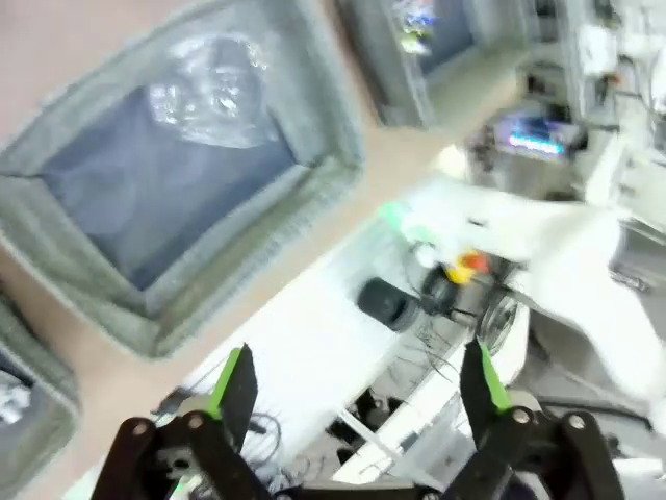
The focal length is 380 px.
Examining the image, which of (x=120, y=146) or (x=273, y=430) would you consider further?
(x=273, y=430)

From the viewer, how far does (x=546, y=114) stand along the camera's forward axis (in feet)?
4.971

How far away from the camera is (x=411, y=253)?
774 mm

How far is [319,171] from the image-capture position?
387mm

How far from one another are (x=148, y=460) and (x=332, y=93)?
12.43 inches

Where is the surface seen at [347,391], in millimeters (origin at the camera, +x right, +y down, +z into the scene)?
(21, 314, 851)

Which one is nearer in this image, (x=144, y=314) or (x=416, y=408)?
(x=144, y=314)

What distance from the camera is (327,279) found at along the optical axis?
2.266ft

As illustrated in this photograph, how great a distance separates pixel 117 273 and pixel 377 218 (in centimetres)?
50.4

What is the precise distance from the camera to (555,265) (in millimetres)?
485

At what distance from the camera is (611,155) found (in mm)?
1610

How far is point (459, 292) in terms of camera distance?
951 mm

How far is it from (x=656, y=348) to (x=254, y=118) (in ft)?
2.214

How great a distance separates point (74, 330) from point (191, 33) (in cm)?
29.8

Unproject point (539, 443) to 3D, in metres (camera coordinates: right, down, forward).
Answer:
(0.054, 0.050, 0.083)

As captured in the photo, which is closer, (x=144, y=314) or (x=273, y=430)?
(x=144, y=314)

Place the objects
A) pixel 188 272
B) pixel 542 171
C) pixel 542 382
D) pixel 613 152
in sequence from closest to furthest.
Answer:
pixel 188 272
pixel 613 152
pixel 542 382
pixel 542 171

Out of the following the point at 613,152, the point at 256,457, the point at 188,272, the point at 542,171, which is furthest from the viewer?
the point at 542,171

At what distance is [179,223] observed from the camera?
0.338 metres

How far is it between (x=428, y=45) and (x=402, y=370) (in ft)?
2.486

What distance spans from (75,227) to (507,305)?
1.031 m

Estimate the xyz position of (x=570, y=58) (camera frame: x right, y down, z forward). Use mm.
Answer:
(879, -749, 1092)

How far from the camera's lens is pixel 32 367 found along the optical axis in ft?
0.733
